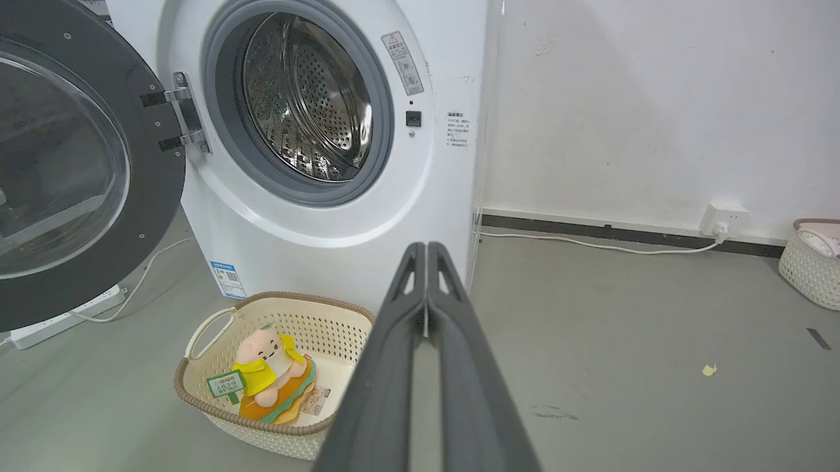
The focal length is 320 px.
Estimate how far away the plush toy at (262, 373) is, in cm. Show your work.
Physical size ≈ 13.5 cm
Endpoints: (235, 358), (303, 397)
Size in pixels = √((303 - 235)² + (397 - 358)²) = 78 px
Depth = focal length · physical size / size in pixels = 320 · 13.5 / 78 = 55.4 cm
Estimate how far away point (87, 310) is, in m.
0.785
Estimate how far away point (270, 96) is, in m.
0.586
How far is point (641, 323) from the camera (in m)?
0.742
